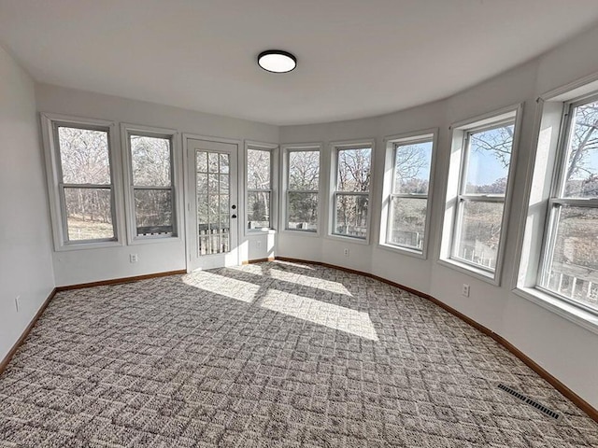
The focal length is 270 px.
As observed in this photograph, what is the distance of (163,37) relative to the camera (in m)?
2.03

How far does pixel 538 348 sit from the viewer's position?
2.11m

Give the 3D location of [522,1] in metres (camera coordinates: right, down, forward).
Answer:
(1.26, -1.26, 1.54)

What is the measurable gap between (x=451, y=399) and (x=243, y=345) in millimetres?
1591

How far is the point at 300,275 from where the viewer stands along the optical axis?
14.0 feet

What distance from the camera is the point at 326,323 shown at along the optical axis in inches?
110

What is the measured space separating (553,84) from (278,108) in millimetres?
2818

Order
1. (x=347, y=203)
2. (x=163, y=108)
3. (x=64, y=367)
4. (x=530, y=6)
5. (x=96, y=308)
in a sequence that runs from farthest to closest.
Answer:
(x=347, y=203), (x=163, y=108), (x=96, y=308), (x=64, y=367), (x=530, y=6)

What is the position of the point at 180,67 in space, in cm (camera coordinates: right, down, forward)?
(-110, -145, 253)

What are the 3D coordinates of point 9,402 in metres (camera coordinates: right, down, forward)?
(-1.78, 1.10, 1.68)

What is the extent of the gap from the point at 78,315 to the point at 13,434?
154 cm

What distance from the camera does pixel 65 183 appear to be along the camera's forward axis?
3348mm

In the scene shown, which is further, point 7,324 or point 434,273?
point 434,273

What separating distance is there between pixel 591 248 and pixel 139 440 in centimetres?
305

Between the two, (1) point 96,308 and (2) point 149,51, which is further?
(1) point 96,308

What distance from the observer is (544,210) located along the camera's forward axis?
2.21 m

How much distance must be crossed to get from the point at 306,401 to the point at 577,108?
2.87 m

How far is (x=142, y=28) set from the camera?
192 cm

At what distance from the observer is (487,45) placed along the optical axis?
200 cm

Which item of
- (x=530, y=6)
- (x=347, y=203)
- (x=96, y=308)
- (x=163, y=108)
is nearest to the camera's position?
(x=530, y=6)

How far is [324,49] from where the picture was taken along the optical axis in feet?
6.95

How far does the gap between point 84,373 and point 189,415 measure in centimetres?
94

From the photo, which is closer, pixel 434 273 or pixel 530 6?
pixel 530 6
